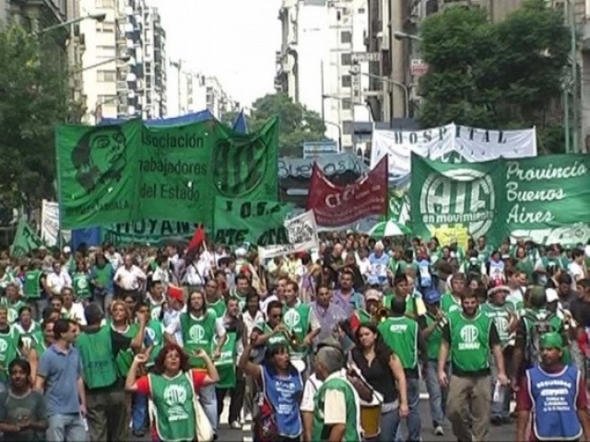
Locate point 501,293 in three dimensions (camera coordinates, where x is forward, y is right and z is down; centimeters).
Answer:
(1554, 173, 61)

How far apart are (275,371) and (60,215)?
9.03 metres

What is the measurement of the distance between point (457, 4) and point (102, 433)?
54.6 metres

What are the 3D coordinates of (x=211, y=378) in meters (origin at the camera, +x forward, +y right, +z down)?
(11.91, -0.54, 1.02)

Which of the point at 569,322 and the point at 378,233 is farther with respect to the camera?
the point at 378,233

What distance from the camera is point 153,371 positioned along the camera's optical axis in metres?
11.5

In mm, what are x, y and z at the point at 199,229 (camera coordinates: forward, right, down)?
(22422, -1157, 106)

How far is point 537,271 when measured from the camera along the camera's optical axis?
21453mm

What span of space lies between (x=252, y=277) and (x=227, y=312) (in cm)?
354

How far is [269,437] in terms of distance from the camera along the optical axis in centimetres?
1244

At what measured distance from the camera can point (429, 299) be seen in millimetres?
19672

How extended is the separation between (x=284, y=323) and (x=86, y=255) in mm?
12645

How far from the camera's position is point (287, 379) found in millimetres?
12180

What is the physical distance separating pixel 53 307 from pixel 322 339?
227 cm

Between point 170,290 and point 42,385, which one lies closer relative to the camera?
point 42,385

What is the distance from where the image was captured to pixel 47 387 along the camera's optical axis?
12547 mm

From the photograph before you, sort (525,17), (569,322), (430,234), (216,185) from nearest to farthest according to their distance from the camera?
1. (569,322)
2. (216,185)
3. (430,234)
4. (525,17)

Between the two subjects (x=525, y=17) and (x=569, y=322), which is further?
(x=525, y=17)

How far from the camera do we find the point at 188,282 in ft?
75.7

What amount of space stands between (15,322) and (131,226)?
290 inches

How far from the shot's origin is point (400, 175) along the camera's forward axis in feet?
128

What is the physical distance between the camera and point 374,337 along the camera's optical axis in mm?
11828

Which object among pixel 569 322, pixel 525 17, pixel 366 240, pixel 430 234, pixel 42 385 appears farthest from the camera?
pixel 525 17
